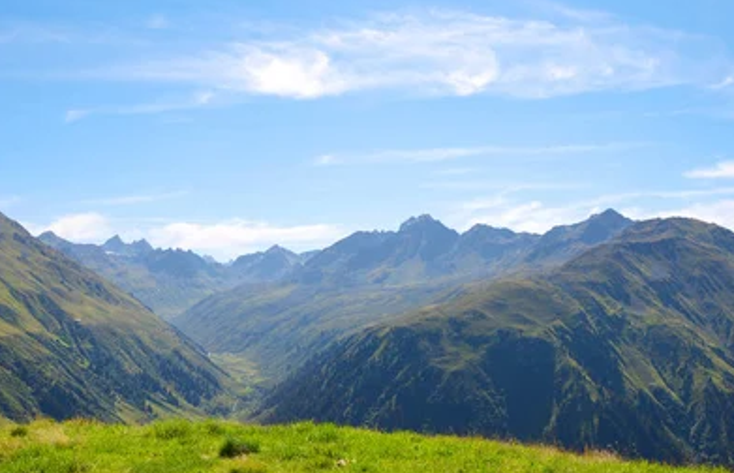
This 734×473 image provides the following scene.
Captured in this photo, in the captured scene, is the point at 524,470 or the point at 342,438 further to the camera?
the point at 342,438

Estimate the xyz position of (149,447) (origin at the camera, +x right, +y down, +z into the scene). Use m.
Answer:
(-6.31, 6.20, 16.37)

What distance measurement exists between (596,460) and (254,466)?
990 centimetres

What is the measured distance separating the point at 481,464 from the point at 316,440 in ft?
16.3

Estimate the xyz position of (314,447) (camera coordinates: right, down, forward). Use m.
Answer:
(-1.51, 6.09, 16.37)

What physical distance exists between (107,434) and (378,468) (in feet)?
30.3

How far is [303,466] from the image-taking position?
14.3 metres

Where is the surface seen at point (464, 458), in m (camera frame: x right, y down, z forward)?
(2.62, 6.13, 15.89)

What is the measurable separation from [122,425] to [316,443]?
8.20m

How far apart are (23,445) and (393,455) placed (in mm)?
10405

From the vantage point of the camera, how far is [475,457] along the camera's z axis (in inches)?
635

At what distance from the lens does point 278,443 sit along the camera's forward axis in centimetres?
1669

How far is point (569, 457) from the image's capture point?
56.4 feet

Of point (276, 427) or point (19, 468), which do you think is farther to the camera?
point (276, 427)

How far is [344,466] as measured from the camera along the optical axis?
14616 mm

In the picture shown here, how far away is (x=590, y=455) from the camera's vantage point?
18.3 meters

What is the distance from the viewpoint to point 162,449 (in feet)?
53.1

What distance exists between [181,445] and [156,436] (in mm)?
1640

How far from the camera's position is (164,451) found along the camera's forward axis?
15.9 meters

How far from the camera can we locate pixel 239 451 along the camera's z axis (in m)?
16.2
